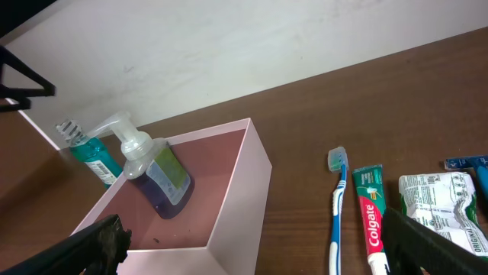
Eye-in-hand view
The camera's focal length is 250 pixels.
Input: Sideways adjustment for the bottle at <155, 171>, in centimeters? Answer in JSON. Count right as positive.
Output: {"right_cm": -12.2}
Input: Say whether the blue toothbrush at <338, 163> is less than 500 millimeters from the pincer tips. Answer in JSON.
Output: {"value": true}
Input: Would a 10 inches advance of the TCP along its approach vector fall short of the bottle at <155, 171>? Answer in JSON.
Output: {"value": false}
